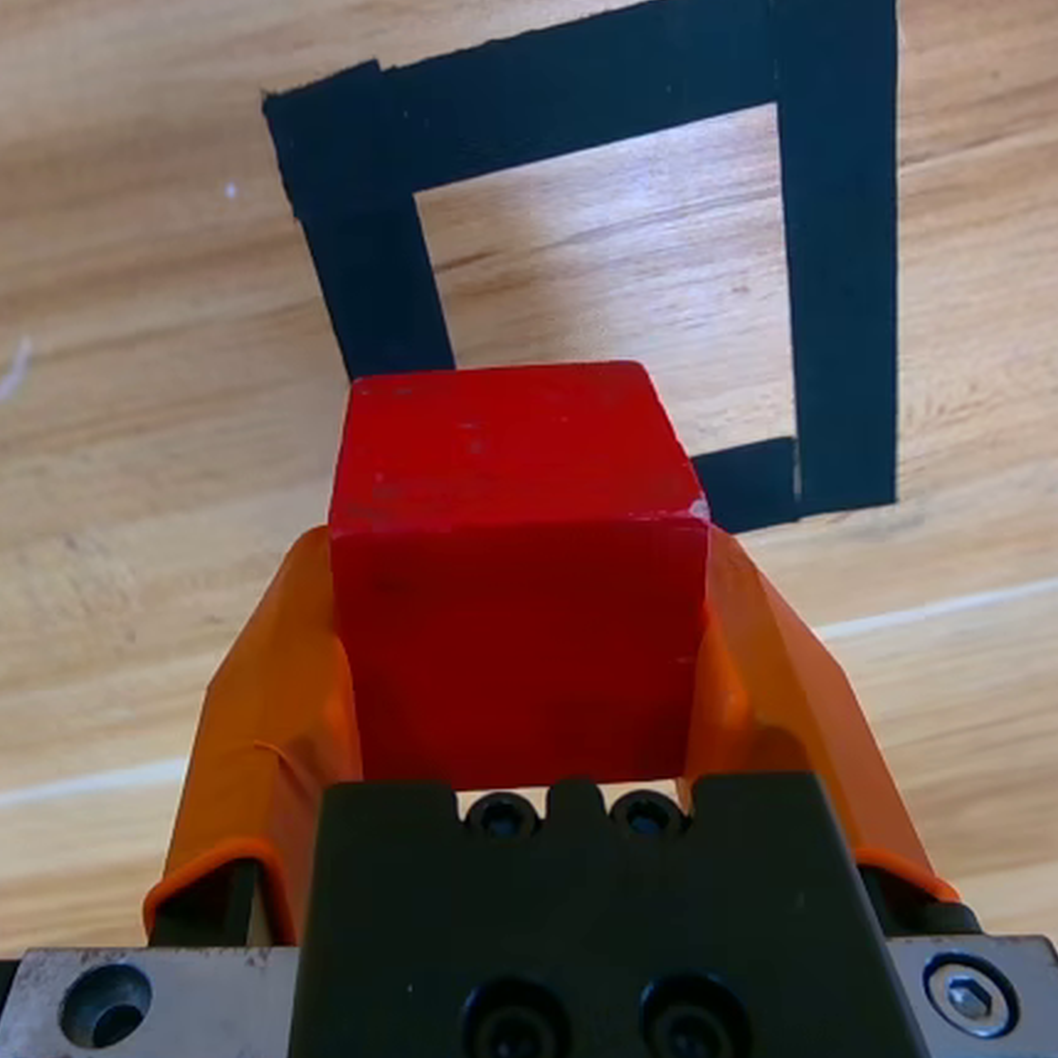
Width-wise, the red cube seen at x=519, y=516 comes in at 0.04 m.
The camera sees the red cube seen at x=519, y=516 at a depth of 0.11 m.
